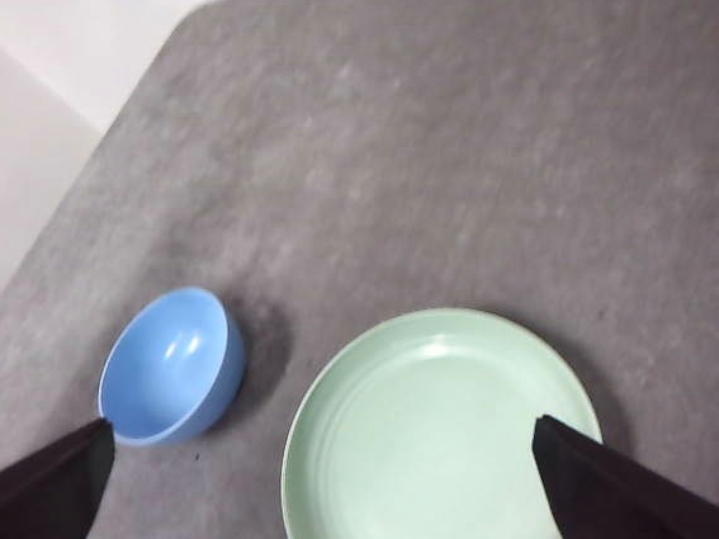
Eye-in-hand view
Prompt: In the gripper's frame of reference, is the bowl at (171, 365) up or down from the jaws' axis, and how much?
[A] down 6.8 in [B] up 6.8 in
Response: A

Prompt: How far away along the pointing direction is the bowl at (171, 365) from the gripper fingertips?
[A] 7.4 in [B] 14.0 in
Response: B

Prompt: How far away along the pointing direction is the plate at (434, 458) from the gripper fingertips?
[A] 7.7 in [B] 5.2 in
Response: A

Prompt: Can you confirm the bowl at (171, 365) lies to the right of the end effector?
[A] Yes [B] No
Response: B

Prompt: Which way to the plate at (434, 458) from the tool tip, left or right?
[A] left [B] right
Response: B

